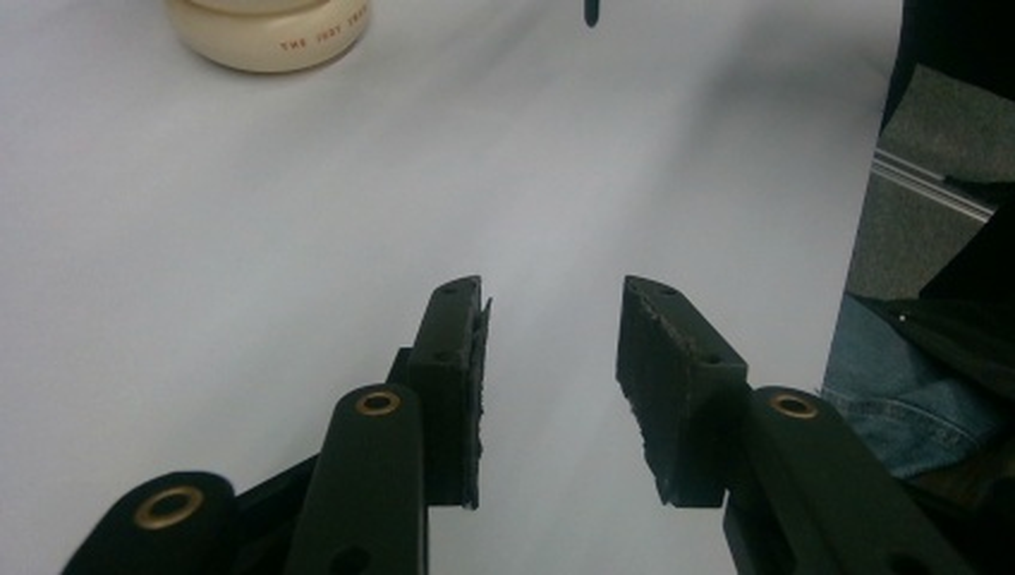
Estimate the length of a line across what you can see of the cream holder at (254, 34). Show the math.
Real size ≈ 8.7 cm
Edge pixels: (178, 35), (360, 35)
Apparent size = 360 - 178 = 182 px
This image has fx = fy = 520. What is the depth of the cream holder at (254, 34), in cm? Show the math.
Depth = focal length × real size / apparent size = 520 × 8.7 / 182 = 24.9 cm
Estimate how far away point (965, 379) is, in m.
0.32
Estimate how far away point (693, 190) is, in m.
0.26
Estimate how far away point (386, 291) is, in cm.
21.6
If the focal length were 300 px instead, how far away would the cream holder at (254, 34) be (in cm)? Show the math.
Depth = focal length × real size / apparent size = 300 × 8.7 / 182 = 14.3 cm
